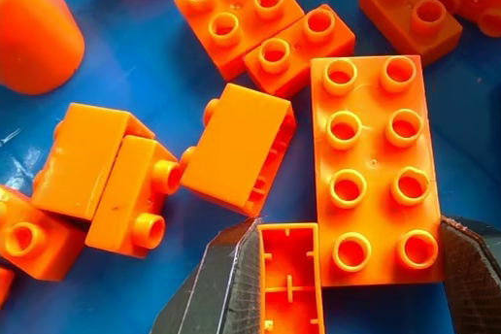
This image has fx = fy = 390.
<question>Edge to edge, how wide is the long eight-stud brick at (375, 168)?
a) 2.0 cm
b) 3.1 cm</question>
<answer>b</answer>
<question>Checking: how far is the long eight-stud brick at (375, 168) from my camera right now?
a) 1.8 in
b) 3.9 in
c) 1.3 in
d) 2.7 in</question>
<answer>b</answer>
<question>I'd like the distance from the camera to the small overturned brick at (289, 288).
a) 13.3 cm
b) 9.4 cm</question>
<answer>b</answer>
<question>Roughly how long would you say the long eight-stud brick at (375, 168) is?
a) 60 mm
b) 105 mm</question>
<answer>a</answer>
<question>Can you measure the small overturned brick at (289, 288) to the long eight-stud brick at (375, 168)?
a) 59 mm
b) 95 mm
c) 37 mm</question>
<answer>c</answer>
